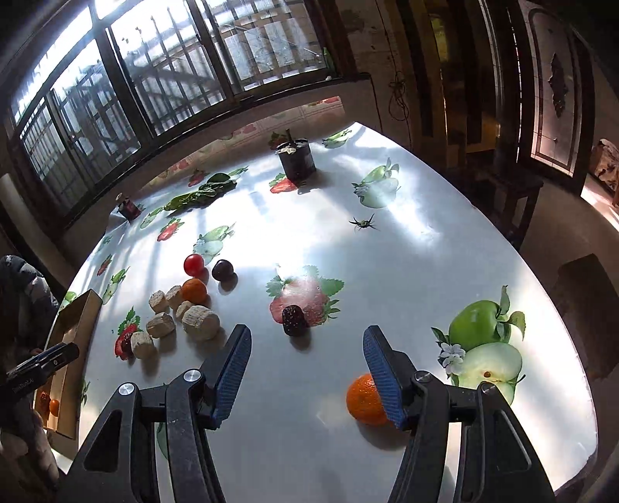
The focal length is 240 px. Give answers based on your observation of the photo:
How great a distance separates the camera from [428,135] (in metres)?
1.030

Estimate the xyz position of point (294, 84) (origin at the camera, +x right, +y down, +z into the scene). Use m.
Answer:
(-0.060, -0.982, 1.006)

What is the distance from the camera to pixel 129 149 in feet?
3.536

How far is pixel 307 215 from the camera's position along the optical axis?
303 millimetres

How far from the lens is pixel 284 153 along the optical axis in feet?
1.184

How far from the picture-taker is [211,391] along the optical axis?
6.9 centimetres

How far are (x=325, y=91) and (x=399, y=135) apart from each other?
51.1 cm

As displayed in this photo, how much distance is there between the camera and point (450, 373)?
0.424 ft

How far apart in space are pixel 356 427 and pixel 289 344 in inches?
3.39

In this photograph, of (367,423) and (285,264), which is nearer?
(367,423)

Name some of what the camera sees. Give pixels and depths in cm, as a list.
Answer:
- orange (364, 399): 11.9 cm

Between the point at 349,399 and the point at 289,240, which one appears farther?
the point at 289,240

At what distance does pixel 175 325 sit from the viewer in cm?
23.9

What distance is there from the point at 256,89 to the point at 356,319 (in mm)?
1326

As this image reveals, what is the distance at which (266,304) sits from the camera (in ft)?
0.735

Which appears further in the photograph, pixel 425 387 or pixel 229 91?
pixel 229 91

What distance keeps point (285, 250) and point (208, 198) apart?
0.274m

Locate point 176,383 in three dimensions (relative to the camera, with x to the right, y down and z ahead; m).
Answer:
(-0.045, 0.041, 0.067)
